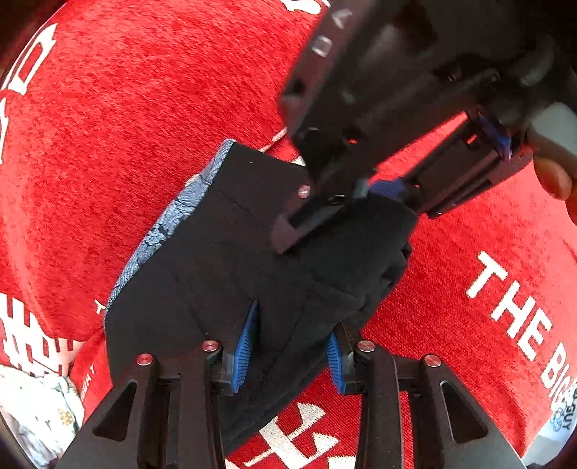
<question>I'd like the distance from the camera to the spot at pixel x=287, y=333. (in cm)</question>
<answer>Approx. 11 cm.</answer>
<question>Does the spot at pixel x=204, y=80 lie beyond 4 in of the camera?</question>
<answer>Yes.</answer>
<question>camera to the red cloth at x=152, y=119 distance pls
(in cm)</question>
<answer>Approx. 17 cm.</answer>
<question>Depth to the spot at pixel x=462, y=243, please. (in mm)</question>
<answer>Approx. 142 mm.</answer>
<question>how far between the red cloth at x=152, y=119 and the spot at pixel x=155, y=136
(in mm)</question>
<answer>Approx. 21 mm.</answer>
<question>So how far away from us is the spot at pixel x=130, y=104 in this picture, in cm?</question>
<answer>Approx. 15 cm.</answer>
